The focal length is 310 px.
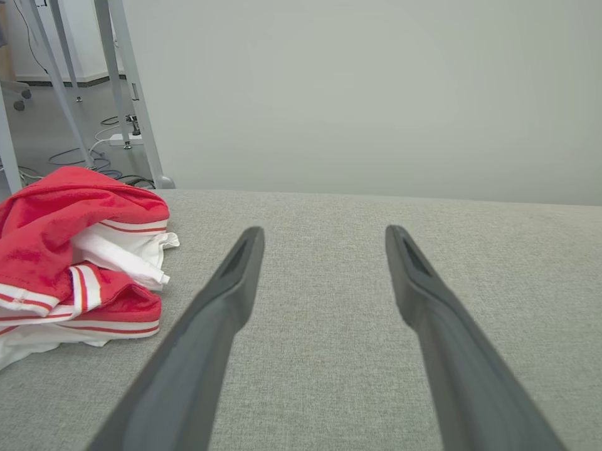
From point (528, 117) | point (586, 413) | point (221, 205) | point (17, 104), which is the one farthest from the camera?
point (17, 104)

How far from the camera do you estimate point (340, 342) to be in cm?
24.6

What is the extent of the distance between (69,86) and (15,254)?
3.020 meters

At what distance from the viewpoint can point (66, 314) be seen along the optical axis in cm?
21.2

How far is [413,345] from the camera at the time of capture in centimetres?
24.4

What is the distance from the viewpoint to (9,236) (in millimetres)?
220

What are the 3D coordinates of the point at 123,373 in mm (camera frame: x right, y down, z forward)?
(-130, 108, 227)

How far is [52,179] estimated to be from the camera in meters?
0.301

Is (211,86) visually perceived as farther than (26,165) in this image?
No

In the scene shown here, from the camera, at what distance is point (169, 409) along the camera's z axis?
5.6 cm

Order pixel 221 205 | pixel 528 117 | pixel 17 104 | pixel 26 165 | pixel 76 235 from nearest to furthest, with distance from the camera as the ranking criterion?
pixel 76 235
pixel 221 205
pixel 528 117
pixel 26 165
pixel 17 104

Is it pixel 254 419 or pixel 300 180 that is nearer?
pixel 254 419

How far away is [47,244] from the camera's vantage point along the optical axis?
0.228m

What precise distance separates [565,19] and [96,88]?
312.1 centimetres

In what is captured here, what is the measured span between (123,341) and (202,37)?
536 millimetres

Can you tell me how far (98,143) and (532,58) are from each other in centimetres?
175.8

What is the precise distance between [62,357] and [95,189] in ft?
0.510

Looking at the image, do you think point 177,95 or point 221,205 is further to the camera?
point 177,95

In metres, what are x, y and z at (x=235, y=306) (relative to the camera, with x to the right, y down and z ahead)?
(-0.017, 0.021, 0.079)

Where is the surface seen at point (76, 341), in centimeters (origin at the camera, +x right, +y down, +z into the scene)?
(-17.6, 9.1, 24.2)

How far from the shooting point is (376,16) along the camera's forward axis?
1.635 ft

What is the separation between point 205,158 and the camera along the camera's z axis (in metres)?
0.704
